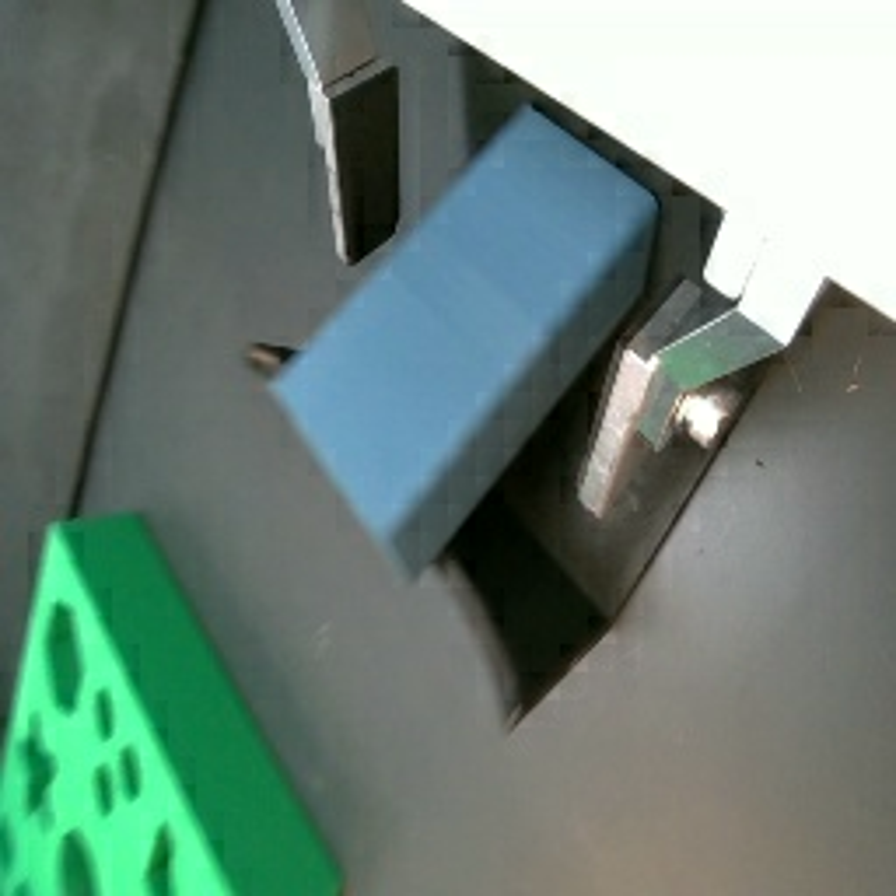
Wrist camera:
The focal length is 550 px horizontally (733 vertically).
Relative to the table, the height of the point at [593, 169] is 3.6cm.
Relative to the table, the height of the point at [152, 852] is 4.9cm.
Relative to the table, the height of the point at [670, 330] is 7.3cm.
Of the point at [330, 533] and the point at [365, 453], the point at [365, 453] is higher.
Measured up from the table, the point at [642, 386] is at 7.5cm.
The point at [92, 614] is 5.0cm above the table.
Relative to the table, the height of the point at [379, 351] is 7.8cm.
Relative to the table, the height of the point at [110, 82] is 3.1cm.
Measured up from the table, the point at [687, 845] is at 0.0cm.
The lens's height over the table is 19.0cm.
